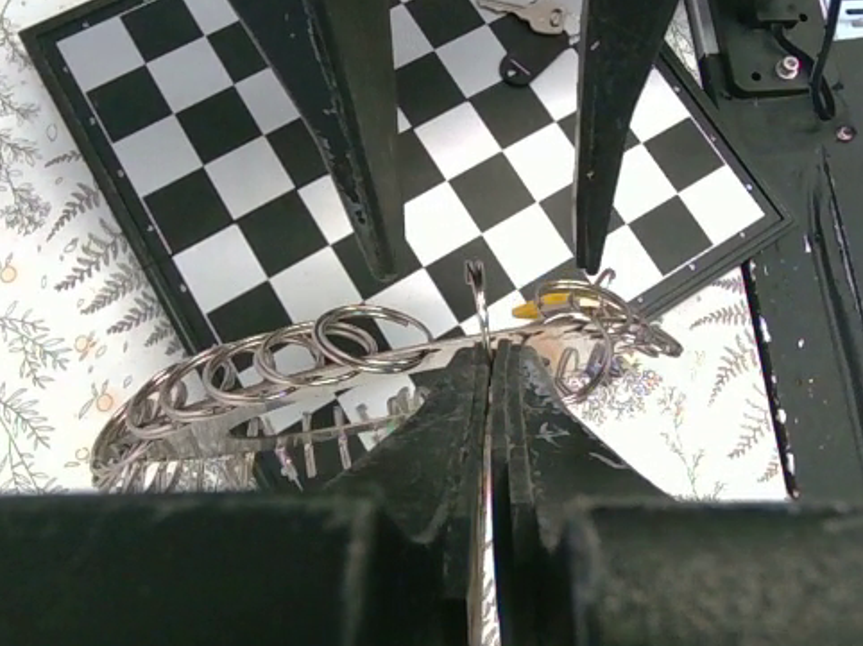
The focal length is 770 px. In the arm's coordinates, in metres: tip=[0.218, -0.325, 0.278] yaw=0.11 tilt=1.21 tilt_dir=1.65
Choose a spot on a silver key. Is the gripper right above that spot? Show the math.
Silver key: at (543, 11)
Going straight down, the gripper lands at: (467, 471)
Error right in the image ~ 0.040 m
Error up in the image ~ 0.260 m
Image right, in the arm's axes = (cos(yaw), sin(yaw)) = (cos(0.11), sin(0.11)) = (0.994, 0.110)
Image up, in the arm's axes = (-sin(yaw), cos(yaw)) = (-0.110, 0.994)
Move = error right * image right + error up * image up = 0.040 * (0.994, 0.110) + 0.260 * (-0.110, 0.994) = (0.011, 0.263) m
Target = tip + move = (0.218, -0.325) + (0.011, 0.263) = (0.229, -0.062) m
Distance to move = sqrt(0.011**2 + 0.263**2) = 0.263 m
Lined up (within 0.02 m)? 0.263 >= 0.02, so no
